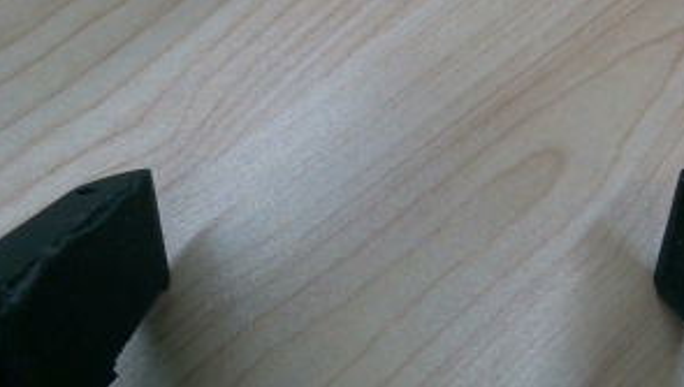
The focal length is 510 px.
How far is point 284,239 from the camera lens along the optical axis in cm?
10.2

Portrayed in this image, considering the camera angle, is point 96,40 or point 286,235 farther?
point 96,40

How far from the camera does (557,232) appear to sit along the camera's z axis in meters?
0.099

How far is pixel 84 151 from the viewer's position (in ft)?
0.365

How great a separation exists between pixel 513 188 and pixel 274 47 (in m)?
0.063

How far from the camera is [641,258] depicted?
0.096 m

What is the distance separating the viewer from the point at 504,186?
4.06 inches

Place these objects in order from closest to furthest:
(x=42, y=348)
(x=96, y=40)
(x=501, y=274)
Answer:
(x=42, y=348) → (x=501, y=274) → (x=96, y=40)

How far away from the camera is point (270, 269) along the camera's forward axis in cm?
9.9

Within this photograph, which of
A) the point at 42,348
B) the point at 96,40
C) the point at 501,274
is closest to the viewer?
the point at 42,348

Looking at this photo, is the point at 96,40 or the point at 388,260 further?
the point at 96,40

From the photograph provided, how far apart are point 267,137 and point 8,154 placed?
2.18 inches

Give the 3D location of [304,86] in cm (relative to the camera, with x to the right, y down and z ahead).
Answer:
(-0.8, -2.4, 11.5)

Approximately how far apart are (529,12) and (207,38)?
77 millimetres

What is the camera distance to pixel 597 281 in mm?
95

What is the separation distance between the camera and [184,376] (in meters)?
0.093

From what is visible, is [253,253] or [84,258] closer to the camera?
[84,258]

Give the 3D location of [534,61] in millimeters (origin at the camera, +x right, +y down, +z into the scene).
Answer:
(45, -31, 115)

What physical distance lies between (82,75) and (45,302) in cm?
7.5

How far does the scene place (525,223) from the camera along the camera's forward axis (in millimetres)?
100

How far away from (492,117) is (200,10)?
7.4 centimetres

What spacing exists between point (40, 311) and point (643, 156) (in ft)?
0.365

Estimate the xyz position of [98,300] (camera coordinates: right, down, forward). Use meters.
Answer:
(-0.033, 0.014, 0.069)
